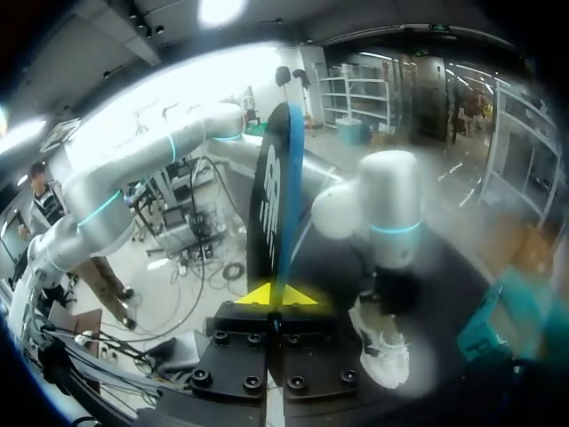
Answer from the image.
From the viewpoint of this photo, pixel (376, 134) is 2.84 metres away.
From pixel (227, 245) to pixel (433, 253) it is 1.78 metres.
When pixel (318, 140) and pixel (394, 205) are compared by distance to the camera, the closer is pixel (394, 205).
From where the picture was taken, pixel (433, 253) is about 0.53 metres away.
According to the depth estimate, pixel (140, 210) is 2.85 metres from the camera.
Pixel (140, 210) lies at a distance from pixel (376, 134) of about 4.57 metres.
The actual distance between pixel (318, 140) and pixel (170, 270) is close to 3.82 metres.
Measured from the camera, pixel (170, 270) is 1.72 metres away.
